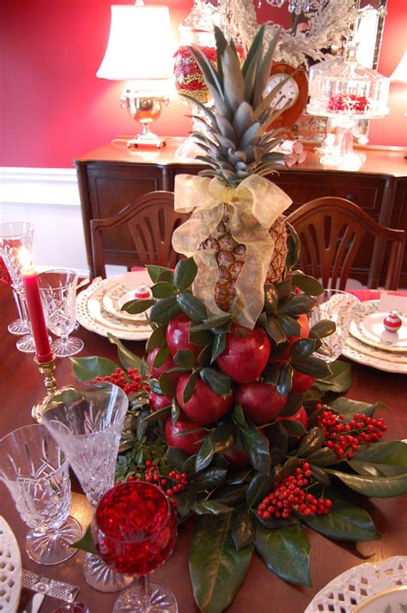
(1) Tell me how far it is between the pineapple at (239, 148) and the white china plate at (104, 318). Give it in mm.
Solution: 514
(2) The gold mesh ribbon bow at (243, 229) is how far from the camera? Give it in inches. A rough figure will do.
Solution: 35
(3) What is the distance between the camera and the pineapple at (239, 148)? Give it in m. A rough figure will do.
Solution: 0.88
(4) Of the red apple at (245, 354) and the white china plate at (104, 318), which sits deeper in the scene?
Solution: white china plate
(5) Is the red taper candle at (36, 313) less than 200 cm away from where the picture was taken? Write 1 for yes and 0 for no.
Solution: 1
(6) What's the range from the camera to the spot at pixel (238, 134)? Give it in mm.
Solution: 868
